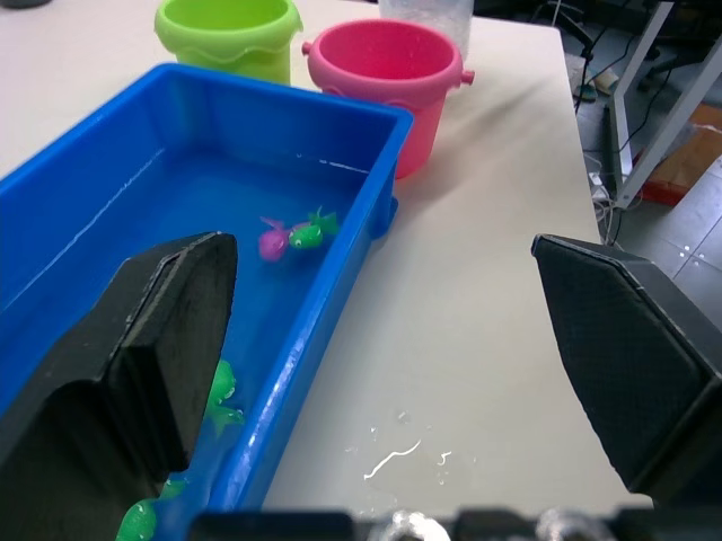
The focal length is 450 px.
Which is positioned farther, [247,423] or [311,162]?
[311,162]

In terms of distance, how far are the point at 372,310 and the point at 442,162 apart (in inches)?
6.95

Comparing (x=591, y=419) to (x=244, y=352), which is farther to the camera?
(x=244, y=352)

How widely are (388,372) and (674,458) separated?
208mm

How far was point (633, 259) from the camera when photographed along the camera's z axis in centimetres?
7.2

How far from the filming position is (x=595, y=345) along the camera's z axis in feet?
0.253

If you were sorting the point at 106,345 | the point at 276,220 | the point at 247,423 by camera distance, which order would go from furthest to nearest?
1. the point at 276,220
2. the point at 247,423
3. the point at 106,345

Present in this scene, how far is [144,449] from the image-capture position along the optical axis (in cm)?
6.3

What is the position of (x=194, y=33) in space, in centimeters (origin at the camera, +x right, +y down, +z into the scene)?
(-13.0, -18.3, 33.9)

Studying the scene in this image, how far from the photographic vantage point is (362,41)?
0.368 meters

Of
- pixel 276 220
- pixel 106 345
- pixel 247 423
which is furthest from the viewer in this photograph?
pixel 276 220

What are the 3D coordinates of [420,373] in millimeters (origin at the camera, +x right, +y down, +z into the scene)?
(35, 63, 266)

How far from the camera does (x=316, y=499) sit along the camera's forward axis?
217mm

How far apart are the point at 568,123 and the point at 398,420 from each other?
0.371m

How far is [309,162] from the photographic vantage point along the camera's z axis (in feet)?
1.104

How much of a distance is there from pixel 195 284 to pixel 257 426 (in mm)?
101

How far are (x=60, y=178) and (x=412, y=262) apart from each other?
0.228 metres

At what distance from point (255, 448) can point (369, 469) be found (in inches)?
3.79

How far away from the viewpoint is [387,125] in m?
0.302

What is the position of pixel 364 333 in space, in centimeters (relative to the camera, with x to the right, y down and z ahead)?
(0.2, 4.1, 28.1)

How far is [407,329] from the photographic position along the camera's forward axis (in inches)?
11.26

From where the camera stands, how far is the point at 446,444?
239 mm

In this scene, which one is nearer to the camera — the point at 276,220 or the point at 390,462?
the point at 390,462
